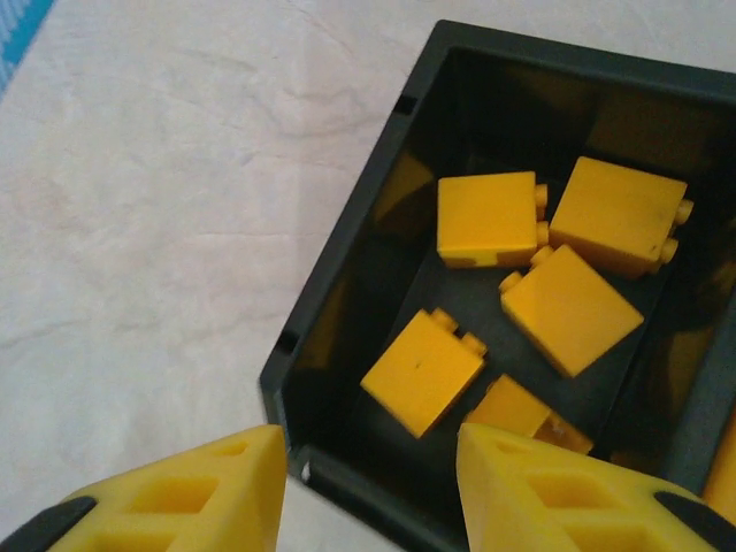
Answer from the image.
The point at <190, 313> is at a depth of 26.0 cm.
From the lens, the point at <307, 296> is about 15.1 cm away.
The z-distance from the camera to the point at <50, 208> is 31.9 cm.
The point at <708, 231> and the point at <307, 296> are 13.9 cm apart.
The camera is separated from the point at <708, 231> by 15.4 cm.
